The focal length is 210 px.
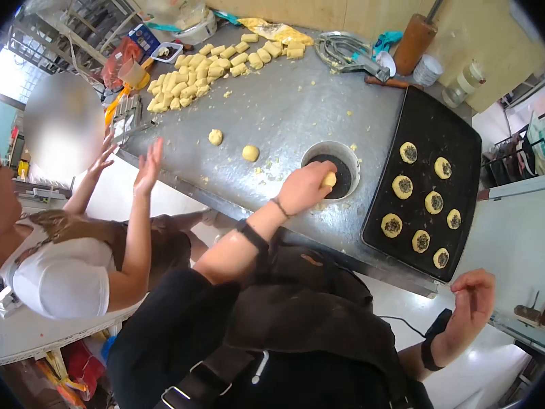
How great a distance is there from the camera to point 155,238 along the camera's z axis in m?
0.71

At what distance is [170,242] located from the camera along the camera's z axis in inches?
30.11

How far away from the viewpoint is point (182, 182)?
641 millimetres

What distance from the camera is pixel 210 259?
1.157 feet

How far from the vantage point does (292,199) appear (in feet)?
1.23

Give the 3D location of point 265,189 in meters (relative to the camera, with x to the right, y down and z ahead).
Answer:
(-0.021, -0.044, 0.621)

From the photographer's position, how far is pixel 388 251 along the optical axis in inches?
21.07

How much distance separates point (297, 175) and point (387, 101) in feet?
1.66

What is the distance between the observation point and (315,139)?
23.94 inches

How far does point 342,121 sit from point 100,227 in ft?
2.46

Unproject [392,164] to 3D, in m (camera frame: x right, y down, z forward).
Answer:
(0.363, -0.121, 0.555)

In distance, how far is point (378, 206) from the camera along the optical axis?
550mm

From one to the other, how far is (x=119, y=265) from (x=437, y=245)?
94.6 centimetres

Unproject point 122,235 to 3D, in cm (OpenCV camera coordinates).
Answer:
(-47.0, 9.8, 53.2)

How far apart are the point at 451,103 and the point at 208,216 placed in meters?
1.47

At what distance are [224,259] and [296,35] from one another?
82.5cm

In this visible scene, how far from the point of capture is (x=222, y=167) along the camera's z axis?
0.65 m

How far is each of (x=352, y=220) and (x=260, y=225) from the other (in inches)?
12.79
